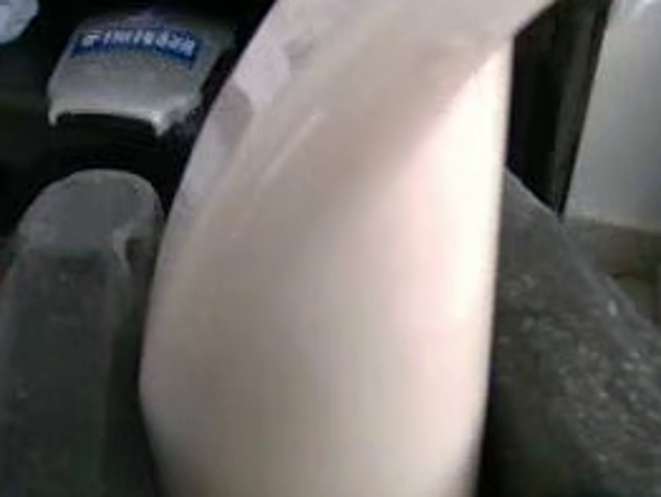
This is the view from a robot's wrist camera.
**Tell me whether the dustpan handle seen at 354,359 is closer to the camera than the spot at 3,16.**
Yep

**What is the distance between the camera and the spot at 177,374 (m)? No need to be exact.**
0.06

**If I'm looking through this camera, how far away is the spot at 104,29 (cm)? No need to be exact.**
113

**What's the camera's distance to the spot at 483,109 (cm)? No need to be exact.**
7

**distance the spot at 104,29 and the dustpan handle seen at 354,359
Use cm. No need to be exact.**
113

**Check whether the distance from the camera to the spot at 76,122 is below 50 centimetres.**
Nope

